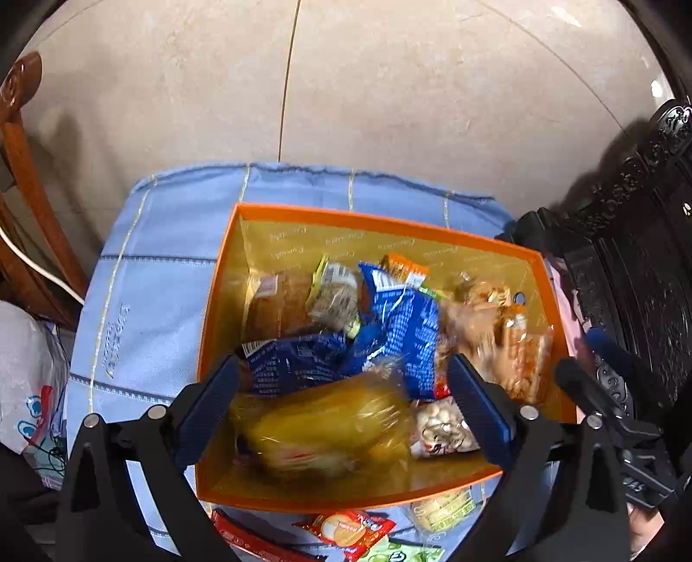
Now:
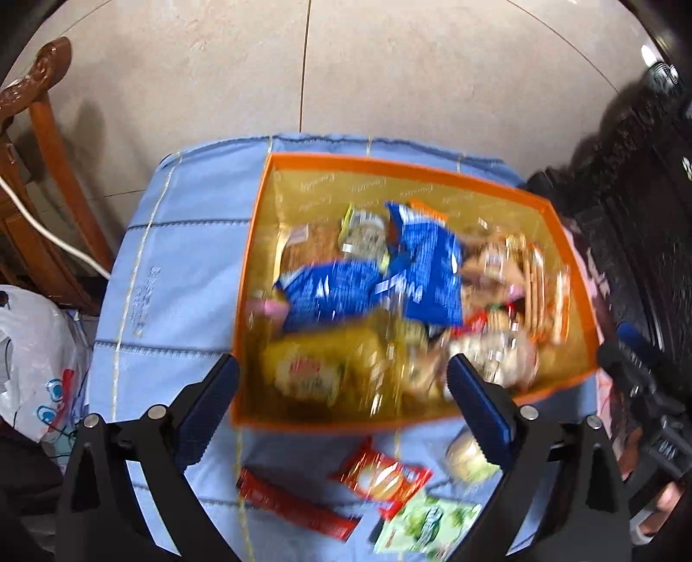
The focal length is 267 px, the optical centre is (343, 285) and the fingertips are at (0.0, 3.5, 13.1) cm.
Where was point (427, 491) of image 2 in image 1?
[390, 537]
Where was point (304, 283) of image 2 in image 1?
[267, 358]
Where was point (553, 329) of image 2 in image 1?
[530, 390]
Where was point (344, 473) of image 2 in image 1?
[309, 523]
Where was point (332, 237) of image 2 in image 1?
[302, 294]
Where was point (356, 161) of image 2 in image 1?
[331, 215]
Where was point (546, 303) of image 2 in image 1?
[525, 363]
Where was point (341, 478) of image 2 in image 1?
[305, 527]
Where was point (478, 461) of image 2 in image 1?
[443, 513]
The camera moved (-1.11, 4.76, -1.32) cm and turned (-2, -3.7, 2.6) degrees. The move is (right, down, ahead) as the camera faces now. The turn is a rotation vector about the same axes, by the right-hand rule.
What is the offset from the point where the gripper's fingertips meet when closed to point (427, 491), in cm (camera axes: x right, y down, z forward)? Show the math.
Same point in image 1: (390, 537)
Lens distortion: too large to triangulate
Depth by eye ≈ 20.7 cm
Right of the camera ≈ 8.8 cm
Down from the camera ≈ 21.6 cm
From the fingertips = (right, down, depth) − fingertips = (8.8, 21.6, 20.7) − (0.0, 3.5, 13.1) = (8.8, 18.1, 7.6) cm
Would the fingertips close on that exact spot? no
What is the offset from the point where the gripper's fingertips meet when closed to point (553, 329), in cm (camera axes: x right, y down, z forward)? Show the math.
Same point in image 1: (530, 390)
Lens distortion: too large to triangulate
Depth by eye ≈ 22.1 cm
Right of the camera ≈ 23.0 cm
Down from the camera ≈ 4.8 cm
From the fingertips = (right, down, depth) − fingertips = (23.0, 4.8, 22.1) − (0.0, 3.5, 13.1) = (23.0, 1.3, 9.0) cm
Would the fingertips close on that exact spot? no
